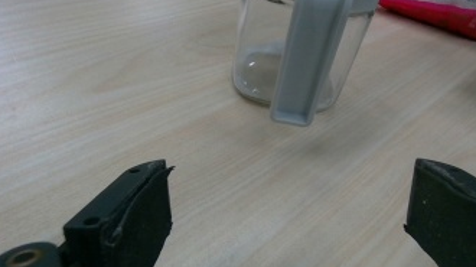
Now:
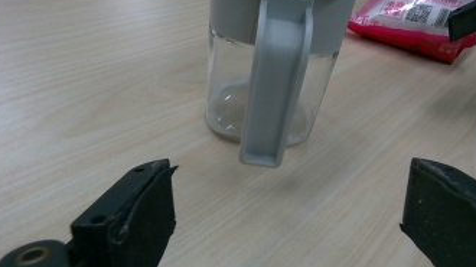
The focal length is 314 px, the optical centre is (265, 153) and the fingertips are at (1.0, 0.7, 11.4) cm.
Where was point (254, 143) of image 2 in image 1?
[286, 101]
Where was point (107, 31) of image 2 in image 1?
out of view
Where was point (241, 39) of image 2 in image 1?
out of view
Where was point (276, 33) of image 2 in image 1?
out of view
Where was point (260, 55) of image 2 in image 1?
[299, 5]
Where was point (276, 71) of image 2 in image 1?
[315, 24]
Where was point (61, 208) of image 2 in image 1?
[91, 159]
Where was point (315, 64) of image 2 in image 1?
[351, 22]
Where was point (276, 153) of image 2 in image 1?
[307, 113]
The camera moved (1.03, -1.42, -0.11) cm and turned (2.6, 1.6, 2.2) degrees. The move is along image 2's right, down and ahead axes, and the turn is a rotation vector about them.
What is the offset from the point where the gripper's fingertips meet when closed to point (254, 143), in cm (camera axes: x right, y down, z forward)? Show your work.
Match in image 1: (286, 101)
Lens distortion: small
Corrected for the turn = (286, 101) rotated by (-2.6, -1.6, -2.2) degrees = (275, 115)
Disparity in y = 115 − 143 = -28 px
Pixels from centre = 115 − 153 = -38 px
Depth = (focal length × move down − pixels from centre × move ahead) / disparity = (314 × (-1.42) − (-38) × (-0.11)) / (-28) = (-445.88 − 4.18) / (-28) = -450.06 / (-28) = 16.1 cm
Right of the camera = (x − centre x) × depth / focal length = (254 − 265) × 16.1 / 314 = -0.6 cm
Down from the camera = (y − centre y) × depth / focal length = (143 − 153) × 16.1 / 314 = -0.5 cm
From the fingertips = (right, down, depth) − fingertips = (-0.6, -0.5, 16.1) − (1.0, 0.7, 11.4) = (-1.6, -1.2, 4.7) cm
If I closed now, would that point be between the fingertips? no
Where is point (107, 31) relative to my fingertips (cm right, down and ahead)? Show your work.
Match in image 1: out of view, so can't triangulate
Depth by eye ≈ 28.0 cm
Right of the camera ≈ -14.2 cm
Down from the camera ≈ -11.0 cm
From the fingertips = (right, down, depth) − fingertips = (-14.2, -11.0, 28.0) − (1.0, 0.7, 11.4) = (-15.2, -11.7, 16.6) cm
If I closed now, would that point be between the fingertips? no
